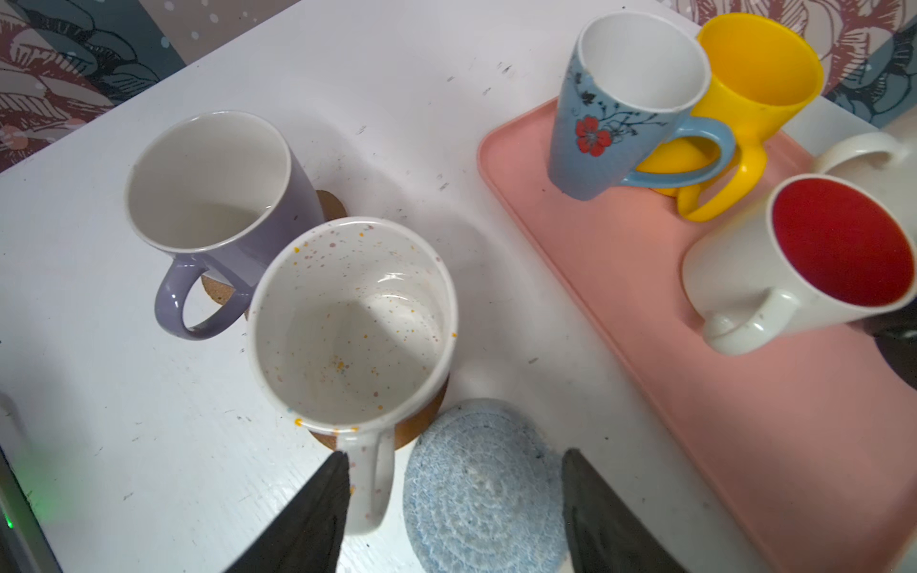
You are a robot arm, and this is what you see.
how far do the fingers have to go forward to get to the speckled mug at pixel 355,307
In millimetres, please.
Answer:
134 millimetres.
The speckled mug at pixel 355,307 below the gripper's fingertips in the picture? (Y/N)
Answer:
N.
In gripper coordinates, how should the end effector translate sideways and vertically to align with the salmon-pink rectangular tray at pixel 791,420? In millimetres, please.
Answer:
238 millimetres right, 97 millimetres down.
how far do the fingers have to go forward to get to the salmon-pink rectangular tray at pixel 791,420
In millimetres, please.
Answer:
98 millimetres.
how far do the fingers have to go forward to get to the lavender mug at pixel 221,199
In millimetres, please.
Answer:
169 millimetres.
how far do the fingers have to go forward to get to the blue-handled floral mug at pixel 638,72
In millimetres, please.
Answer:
209 millimetres.
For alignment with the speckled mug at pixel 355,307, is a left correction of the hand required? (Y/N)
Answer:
Y.
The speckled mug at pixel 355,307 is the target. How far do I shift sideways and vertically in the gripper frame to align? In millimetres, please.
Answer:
69 millimetres left, 30 millimetres down.
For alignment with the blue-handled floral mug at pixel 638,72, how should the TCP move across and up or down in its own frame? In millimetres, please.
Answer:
134 millimetres right, 109 millimetres up.
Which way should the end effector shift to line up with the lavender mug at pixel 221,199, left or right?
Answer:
Left.
